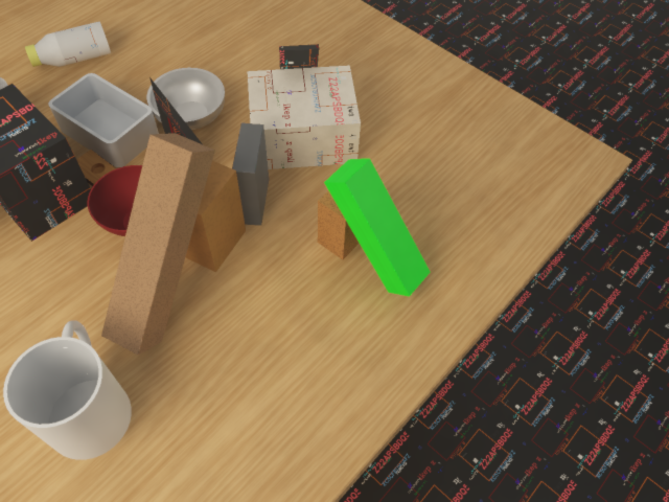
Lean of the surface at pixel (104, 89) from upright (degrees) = 1
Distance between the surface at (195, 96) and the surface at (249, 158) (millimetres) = 248
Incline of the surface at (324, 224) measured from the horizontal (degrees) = 90
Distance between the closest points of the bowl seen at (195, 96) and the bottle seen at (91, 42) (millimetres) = 121
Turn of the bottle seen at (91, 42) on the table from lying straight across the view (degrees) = 24
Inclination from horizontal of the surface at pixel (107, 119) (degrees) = 0
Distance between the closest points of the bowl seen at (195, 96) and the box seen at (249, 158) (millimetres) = 96
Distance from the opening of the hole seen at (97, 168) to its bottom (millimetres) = 7
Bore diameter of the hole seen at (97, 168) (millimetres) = 18
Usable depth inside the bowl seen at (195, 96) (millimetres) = 38
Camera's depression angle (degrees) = 57
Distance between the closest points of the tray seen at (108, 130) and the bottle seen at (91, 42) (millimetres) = 76
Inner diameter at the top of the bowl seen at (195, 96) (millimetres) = 99
